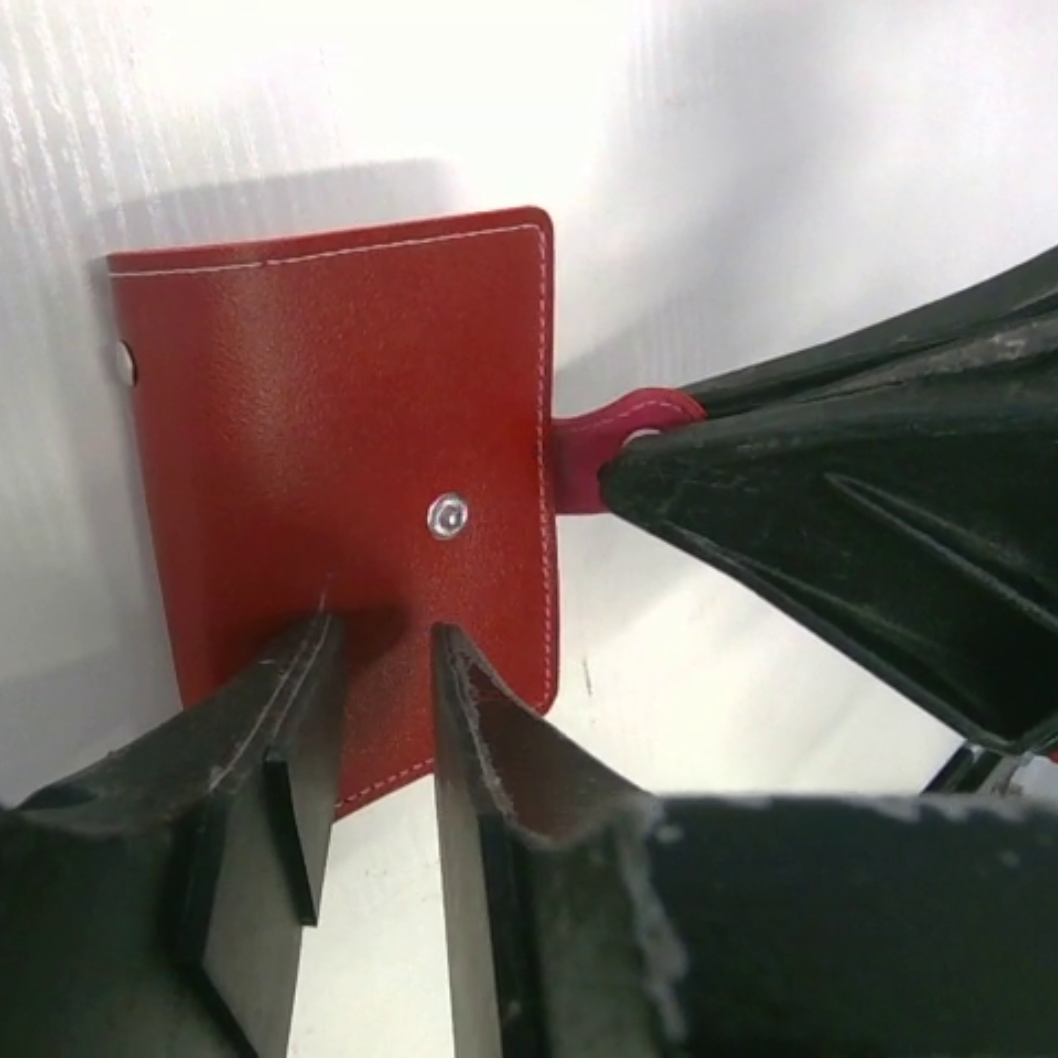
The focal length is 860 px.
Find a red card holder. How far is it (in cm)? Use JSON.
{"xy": [338, 380], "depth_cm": 13.7}
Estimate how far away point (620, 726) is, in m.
0.24
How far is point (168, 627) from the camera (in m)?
0.15
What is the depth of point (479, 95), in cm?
16.6
